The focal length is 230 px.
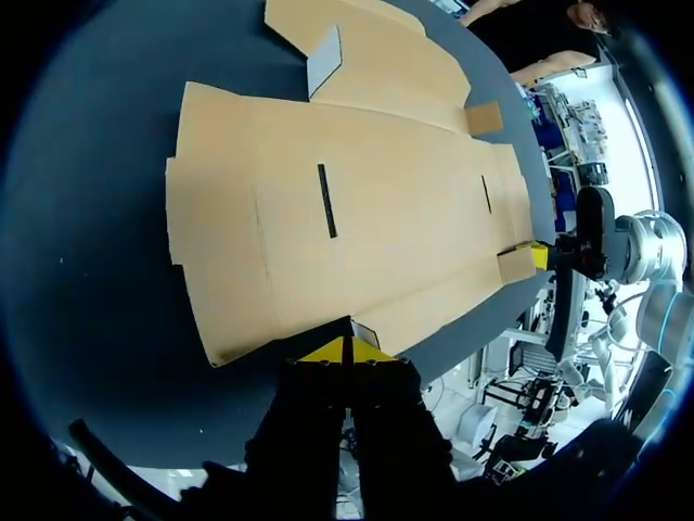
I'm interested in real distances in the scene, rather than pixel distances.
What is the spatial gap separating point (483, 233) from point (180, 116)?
270 millimetres

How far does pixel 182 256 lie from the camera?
0.093 meters

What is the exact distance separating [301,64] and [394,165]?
0.341ft

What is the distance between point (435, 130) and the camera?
0.584 ft

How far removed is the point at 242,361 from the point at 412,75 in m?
0.273

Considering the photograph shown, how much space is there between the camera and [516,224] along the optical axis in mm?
236

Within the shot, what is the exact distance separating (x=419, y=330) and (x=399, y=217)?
8.5 centimetres

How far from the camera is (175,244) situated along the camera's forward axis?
0.091 meters

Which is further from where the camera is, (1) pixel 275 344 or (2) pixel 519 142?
(2) pixel 519 142

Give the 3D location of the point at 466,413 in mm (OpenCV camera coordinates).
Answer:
(1060, 1422, 1493)

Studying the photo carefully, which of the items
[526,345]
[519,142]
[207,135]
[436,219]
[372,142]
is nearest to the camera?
[207,135]

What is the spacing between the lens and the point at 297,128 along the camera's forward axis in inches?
4.71

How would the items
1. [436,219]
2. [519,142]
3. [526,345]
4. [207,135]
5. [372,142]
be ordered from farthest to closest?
[526,345], [519,142], [436,219], [372,142], [207,135]

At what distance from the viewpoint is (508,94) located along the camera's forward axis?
1.117 ft

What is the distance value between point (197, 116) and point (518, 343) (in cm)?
188.7

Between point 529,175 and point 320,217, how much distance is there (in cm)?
43.9

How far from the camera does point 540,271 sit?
33.8cm

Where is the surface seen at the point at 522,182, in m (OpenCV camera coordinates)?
(0.227, -0.094, 0.226)

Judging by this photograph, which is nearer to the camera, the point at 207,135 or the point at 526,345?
the point at 207,135

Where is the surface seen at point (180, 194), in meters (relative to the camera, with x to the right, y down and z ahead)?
(-0.086, -0.031, 0.091)

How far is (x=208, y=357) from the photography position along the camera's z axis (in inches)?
3.80

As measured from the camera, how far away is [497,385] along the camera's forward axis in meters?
1.459

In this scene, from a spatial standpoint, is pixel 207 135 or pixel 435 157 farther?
pixel 435 157
